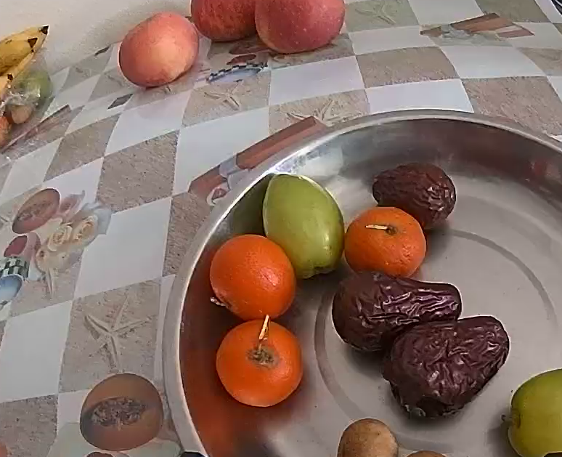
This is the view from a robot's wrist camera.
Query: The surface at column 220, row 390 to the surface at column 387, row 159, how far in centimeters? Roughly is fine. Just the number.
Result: 15
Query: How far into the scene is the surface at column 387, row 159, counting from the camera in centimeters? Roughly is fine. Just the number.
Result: 24
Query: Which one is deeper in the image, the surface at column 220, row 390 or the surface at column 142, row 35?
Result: surface at column 142, row 35
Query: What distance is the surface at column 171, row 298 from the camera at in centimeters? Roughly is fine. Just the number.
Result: 19
